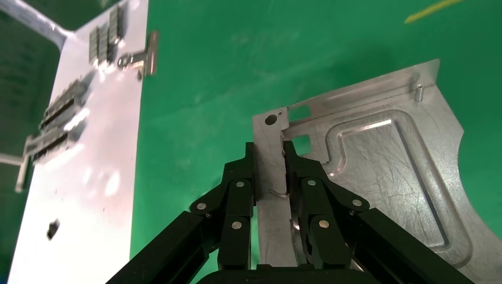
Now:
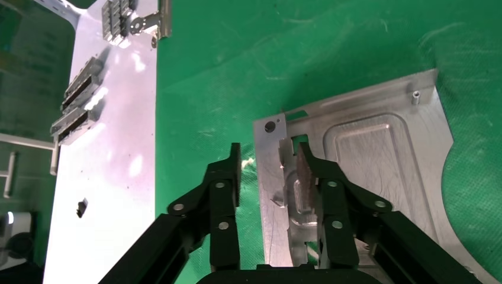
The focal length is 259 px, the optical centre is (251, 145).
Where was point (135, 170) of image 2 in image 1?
[112, 192]
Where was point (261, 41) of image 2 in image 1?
[234, 87]
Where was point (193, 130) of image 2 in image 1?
[170, 161]
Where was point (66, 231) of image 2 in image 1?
[33, 253]
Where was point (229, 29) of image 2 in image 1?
[208, 74]
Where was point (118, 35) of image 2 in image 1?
[104, 60]
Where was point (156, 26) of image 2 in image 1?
[143, 62]
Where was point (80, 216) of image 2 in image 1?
[50, 238]
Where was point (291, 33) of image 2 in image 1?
[259, 84]
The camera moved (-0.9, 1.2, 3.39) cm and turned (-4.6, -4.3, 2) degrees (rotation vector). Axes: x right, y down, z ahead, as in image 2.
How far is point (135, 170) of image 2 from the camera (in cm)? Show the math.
In image 1: (112, 192)
Lens distortion: small
Corrected for the turn = (112, 192) rotated by (4.6, 4.3, -2) degrees = (139, 174)
Disparity in x = 139 - 135 = 4 px, too small to triangulate
Depth ≈ 45.1 cm
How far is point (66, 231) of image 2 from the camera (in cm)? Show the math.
In image 1: (33, 253)
Lens distortion: small
Corrected for the turn = (33, 253) rotated by (4.6, 4.3, -2) degrees = (73, 231)
Disparity in x = 73 - 66 = 7 px, too small to triangulate
Depth ≈ 52.9 cm
